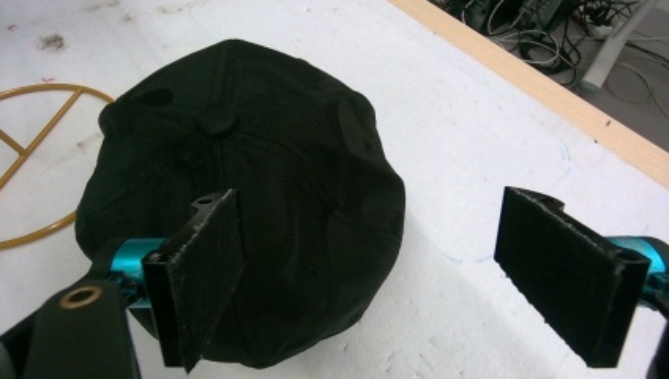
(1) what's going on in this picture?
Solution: a robot gripper with open black jaws is over a white tabletop with a black cap on it, a yellowish ring-shaped object to the left and a tangle of cables in the background.
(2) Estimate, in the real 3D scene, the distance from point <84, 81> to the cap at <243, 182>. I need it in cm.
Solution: 27.7 cm.
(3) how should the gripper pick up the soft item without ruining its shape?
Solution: pinch a fold of the fabric gently and lift slowly so it doesn't get crushed.
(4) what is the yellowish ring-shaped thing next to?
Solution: the black cap
